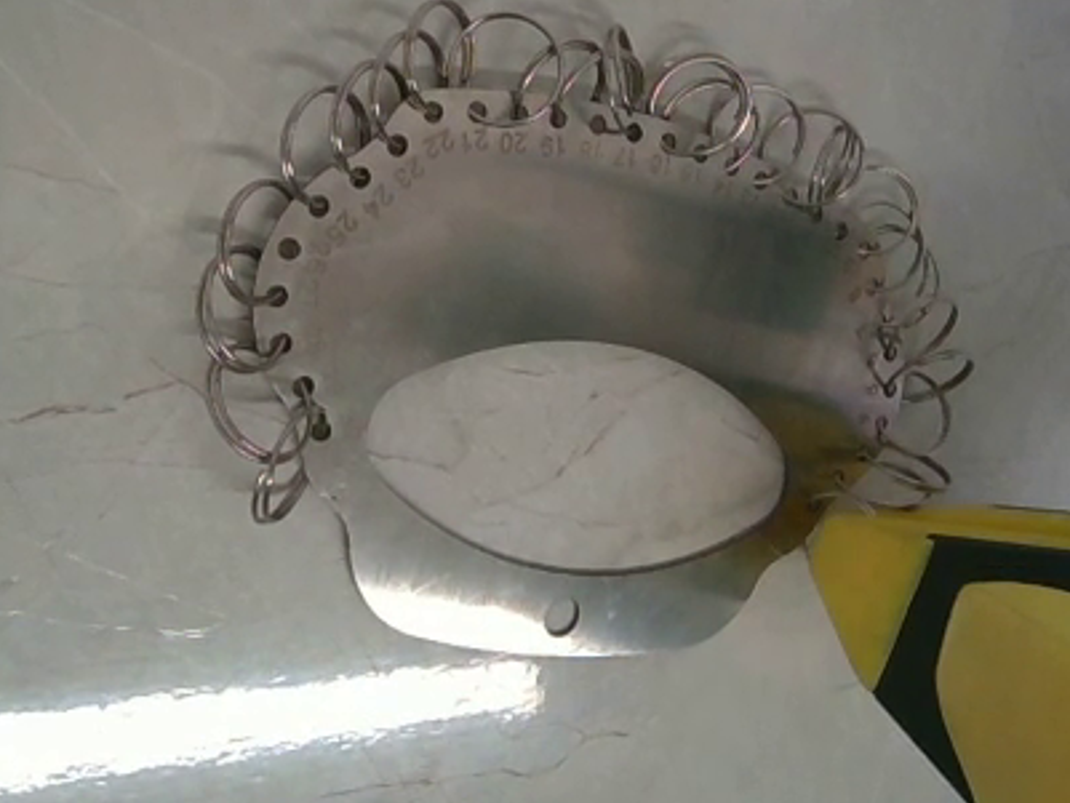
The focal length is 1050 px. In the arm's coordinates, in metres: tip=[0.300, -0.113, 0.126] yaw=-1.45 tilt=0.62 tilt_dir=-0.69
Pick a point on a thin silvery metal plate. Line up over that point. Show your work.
Thin silvery metal plate: pixel (601, 244)
Spot straight below the gripper: (152, 423)
Gap right in the picture ≈ 0.096 m
Gap up in the picture ≈ 0.030 m
Picture right, in the arm's axes = (cos(yaw), sin(yaw)) = (cos(-1.45), sin(-1.45)) = (0.121, -0.993)
Picture up, in the arm's axes = (-sin(yaw), cos(yaw)) = (0.993, 0.121)
Move = gap right × picture right + gap up × picture up = 0.096 × (0.121, -0.993) + 0.030 × (0.993, 0.121) = (0.041, -0.092) m
Target = tip + move = (0.300, -0.113) + (0.041, -0.092) = (0.341, -0.205) m
Distance to move = √(0.041² + (-0.092)²) = 0.101 m
Lined up before the move (within 0.02 m)? 0.101 ≥ 0.02, so no
